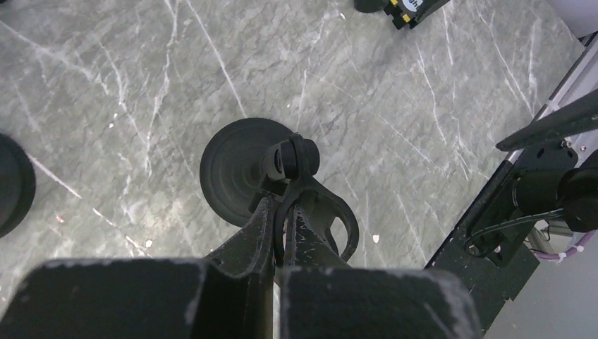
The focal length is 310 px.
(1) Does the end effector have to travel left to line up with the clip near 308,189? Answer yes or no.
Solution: No.
